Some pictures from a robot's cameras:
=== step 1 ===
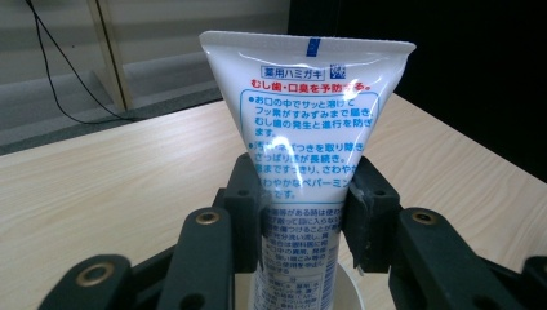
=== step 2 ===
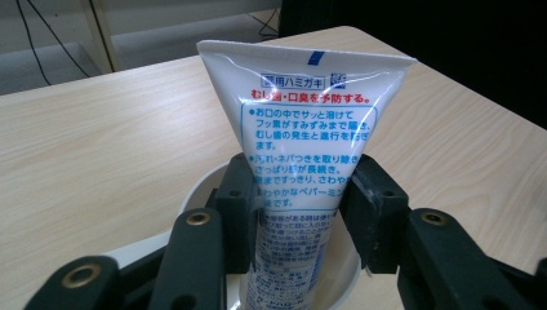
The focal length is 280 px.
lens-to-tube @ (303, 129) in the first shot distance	0.086 m
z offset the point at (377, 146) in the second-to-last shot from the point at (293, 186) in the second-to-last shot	0.309 m
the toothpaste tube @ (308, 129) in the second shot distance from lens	0.085 m
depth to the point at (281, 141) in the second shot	0.085 m
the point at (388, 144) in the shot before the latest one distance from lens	0.403 m
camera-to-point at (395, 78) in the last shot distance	0.085 m
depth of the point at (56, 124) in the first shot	1.248 m
